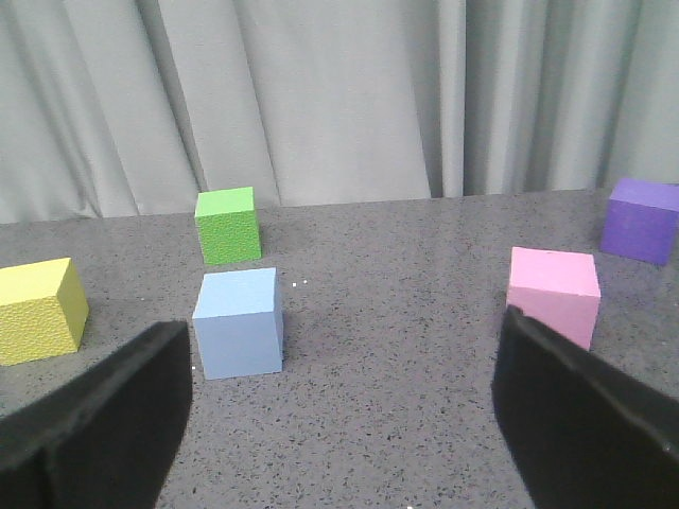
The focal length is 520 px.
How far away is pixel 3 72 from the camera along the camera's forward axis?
60.3cm

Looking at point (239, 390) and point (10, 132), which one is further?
point (10, 132)

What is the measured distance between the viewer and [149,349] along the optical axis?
0.089 m

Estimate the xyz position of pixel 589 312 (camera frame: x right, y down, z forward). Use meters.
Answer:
(0.182, 0.059, 0.383)

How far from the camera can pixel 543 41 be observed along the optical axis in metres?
0.630

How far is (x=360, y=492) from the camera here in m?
0.319

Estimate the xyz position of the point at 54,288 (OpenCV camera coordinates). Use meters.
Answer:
(-0.234, 0.048, 0.430)

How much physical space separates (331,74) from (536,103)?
26.4cm

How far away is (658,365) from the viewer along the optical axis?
0.394 meters

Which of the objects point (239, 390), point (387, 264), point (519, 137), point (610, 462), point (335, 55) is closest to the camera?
point (610, 462)

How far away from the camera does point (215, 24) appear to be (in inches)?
22.64

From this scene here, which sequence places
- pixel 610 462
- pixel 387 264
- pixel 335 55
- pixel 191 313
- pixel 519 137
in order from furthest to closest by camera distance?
pixel 519 137
pixel 335 55
pixel 387 264
pixel 191 313
pixel 610 462

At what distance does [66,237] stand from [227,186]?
0.204m

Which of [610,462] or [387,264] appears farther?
[387,264]

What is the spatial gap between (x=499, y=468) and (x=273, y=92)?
0.474m

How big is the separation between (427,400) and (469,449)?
4.7 centimetres

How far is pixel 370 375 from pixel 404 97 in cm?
35.3

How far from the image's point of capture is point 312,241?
1.956 feet

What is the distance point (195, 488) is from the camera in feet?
1.077

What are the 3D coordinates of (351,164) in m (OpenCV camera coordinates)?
(0.014, -0.084, 0.663)

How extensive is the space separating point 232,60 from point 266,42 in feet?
0.155

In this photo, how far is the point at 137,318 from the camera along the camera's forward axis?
1.599ft
